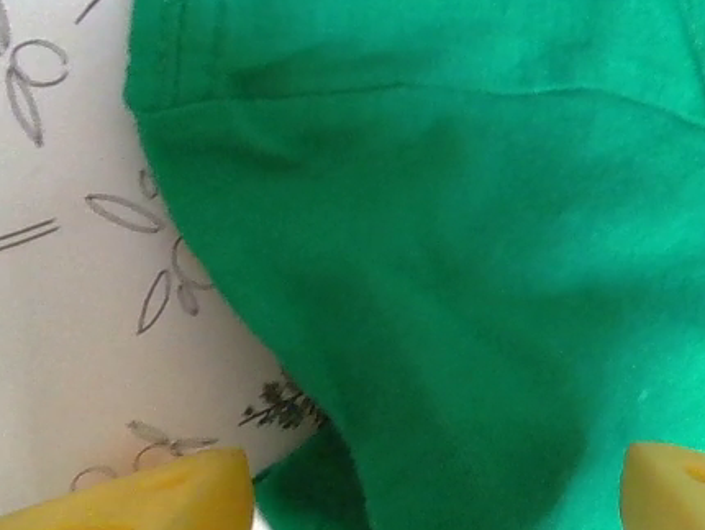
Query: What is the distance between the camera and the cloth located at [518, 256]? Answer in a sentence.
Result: The range from the camera to the cloth located at [518, 256] is 114 mm.
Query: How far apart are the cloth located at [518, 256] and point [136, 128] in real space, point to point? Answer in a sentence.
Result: The cloth located at [518, 256] and point [136, 128] sit about 67 mm from each other.
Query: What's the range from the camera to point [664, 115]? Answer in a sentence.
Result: Point [664, 115] appears at a camera distance of 125 mm.
